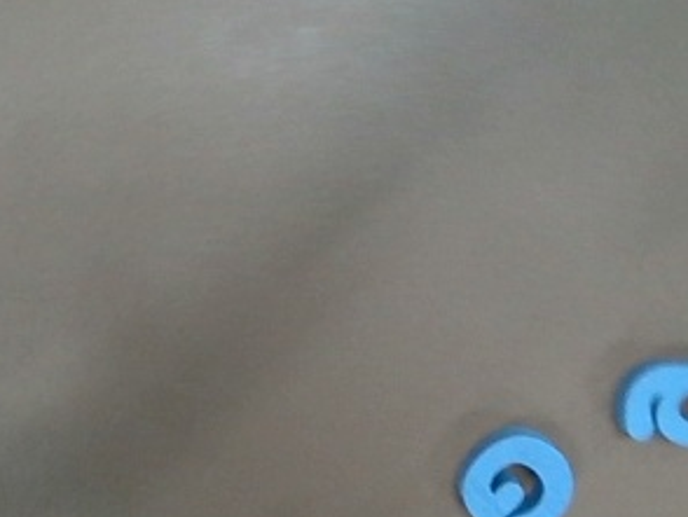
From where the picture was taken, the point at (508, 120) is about 25.8 centimeters away.
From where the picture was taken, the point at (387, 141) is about 25.6 centimeters away.
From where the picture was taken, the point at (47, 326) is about 25.4 centimeters away.
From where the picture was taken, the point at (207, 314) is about 25.8 centimeters away.
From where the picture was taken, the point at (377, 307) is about 26.3 centimeters away.
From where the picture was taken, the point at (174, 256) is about 25.4 centimeters away.
